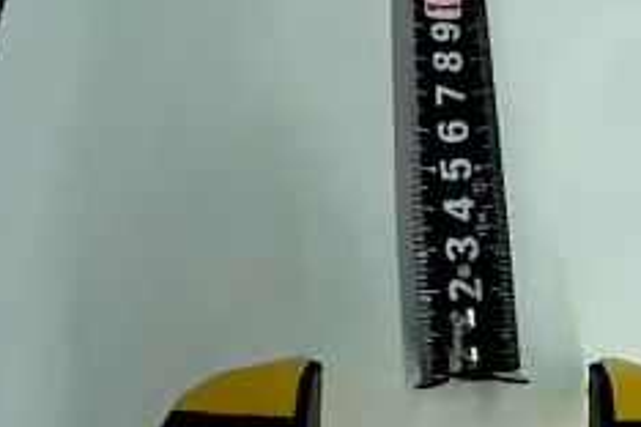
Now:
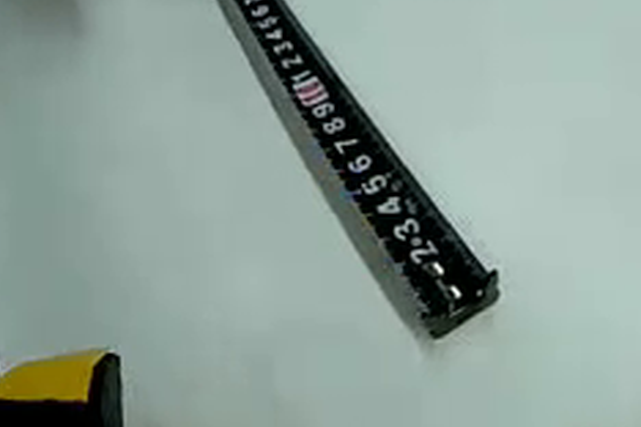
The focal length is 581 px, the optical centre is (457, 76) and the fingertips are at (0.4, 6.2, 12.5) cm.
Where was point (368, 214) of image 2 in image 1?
[428, 201]
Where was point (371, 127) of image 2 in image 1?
[488, 87]
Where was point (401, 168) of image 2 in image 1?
[496, 169]
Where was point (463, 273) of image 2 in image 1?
[493, 342]
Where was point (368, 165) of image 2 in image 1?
[461, 139]
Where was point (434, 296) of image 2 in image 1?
[444, 344]
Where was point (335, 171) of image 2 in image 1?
[420, 125]
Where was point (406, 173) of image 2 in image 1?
[498, 180]
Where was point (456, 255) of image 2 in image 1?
[496, 317]
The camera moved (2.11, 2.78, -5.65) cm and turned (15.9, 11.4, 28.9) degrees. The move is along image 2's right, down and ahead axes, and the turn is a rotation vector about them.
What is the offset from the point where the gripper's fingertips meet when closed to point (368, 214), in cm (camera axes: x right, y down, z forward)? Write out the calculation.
Match in image 1: (428, 201)
Lens distortion: small
Without the rotation = (428, 201) rotated by (-15.9, -11.4, -28.9) degrees = (421, 412)
Shift in y = 412 - 214 = 198 px
Pixels from centre = 412 - 76 = 336 px
Depth = (focal length * move down - pixels from centre * move ahead) / shift = (581 * 2.78 - 336 * (-5.65)) / 198 = (1615.18 - (-1898.4)) / 198 = 3513.58 / 198 = 17.7 cm
Right of the camera: about -2.8 cm
Down from the camera: about 4.4 cm
From the fingertips = (right, down, depth) - fingertips = (-2.8, 4.4, 17.7) - (0.4, 6.2, 12.5) = (-3.2, -1.8, 5.2) cm
Is that point where the fingertips would close? no
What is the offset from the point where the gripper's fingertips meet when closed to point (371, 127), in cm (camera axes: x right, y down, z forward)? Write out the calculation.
Match in image 1: (488, 87)
Lens distortion: small
Without the rotation = (488, 87) rotated by (-15.9, -11.4, -28.9) degrees = (418, 260)
Shift in y = 260 - 127 = 133 px
Pixels from centre = 260 - 76 = 184 px
Depth = (focal length * move down - pixels from centre * move ahead) / shift = (581 * 2.78 - 184 * (-5.65)) / 133 = (1615.18 - (-1039.6)) / 133 = 2654.78 / 133 = 20.0 cm
Right of the camera = (x - centre x) * depth / focal length = (371 - 457) * 20.0 / 581 = -3.0 cm
Down from the camera = (y - centre y) * depth / focal length = (127 - 76) * 20.0 / 581 = 1.8 cm
From the fingertips = (right, down, depth) - fingertips = (-3.0, 1.8, 20.0) - (0.4, 6.2, 12.5) = (-3.4, -4.4, 7.5) cm
Is that point where the fingertips would close? no
